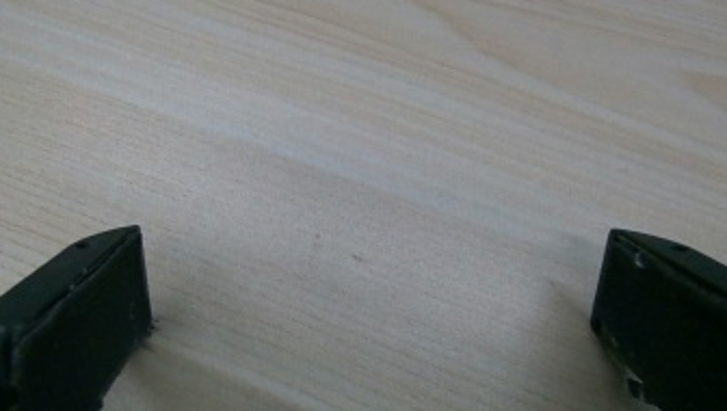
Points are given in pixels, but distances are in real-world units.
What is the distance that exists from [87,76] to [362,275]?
0.309 feet

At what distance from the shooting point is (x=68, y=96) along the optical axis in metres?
0.122

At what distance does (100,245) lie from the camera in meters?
0.073

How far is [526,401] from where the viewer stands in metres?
0.095

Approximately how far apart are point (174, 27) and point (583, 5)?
0.124 m

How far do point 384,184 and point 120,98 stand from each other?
2.95 inches

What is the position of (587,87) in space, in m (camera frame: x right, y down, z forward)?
(0.061, -0.032, 0.134)

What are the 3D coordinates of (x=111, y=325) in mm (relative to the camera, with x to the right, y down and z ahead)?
(-39, 19, 70)

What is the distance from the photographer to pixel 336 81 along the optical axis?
0.130m

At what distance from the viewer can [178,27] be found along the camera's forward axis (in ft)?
0.447

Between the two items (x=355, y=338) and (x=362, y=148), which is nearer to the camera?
(x=355, y=338)

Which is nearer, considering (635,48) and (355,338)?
(355,338)

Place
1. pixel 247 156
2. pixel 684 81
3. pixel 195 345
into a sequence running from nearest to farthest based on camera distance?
pixel 195 345 < pixel 247 156 < pixel 684 81

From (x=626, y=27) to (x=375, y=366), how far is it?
12.5 cm

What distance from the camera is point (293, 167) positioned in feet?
0.381

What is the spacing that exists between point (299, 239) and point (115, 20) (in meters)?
0.091

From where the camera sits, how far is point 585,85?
0.135 metres

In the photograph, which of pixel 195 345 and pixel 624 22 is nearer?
pixel 195 345

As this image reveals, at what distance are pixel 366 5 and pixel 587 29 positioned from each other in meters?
0.066

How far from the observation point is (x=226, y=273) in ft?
0.336

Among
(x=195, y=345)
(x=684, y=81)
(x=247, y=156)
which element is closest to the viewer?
(x=195, y=345)

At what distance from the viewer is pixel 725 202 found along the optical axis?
0.120 m

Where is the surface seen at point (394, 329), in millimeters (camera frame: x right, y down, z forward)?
(6, 26, 100)
